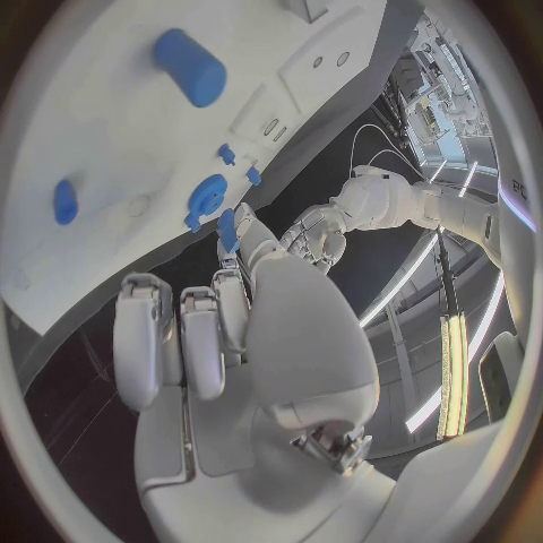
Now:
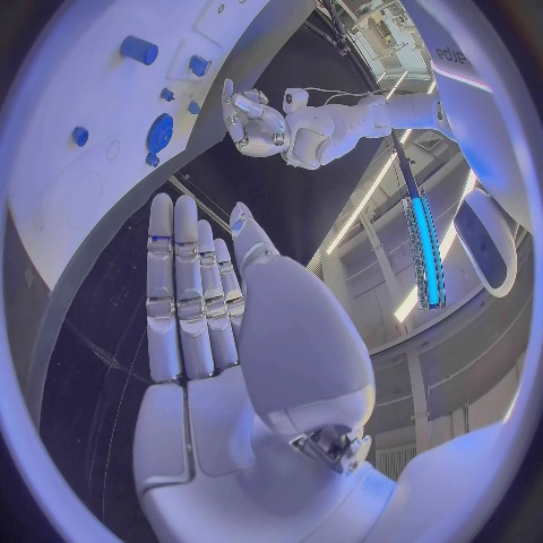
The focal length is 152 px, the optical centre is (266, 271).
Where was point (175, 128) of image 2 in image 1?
[228, 193]
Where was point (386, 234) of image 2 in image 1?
[409, 330]
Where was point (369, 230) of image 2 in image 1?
[393, 322]
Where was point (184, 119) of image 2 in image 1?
[239, 185]
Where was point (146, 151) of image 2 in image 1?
[186, 210]
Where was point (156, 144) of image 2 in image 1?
[201, 206]
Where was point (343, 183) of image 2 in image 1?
[377, 276]
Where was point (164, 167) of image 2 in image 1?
[205, 226]
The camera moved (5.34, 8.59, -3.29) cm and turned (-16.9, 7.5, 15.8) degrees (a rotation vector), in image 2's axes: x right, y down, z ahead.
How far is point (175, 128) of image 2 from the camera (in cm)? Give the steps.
Same point in image 1: (228, 193)
Lens distortion: too large to triangulate
Depth ≈ 23.2 cm
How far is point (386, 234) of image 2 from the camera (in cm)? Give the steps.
Same point in image 1: (409, 330)
Lens distortion: too large to triangulate
Depth ≈ 230.1 cm
